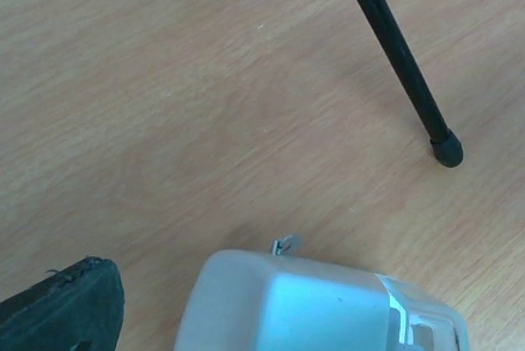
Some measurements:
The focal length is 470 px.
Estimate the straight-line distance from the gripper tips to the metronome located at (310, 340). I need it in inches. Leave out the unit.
0.5

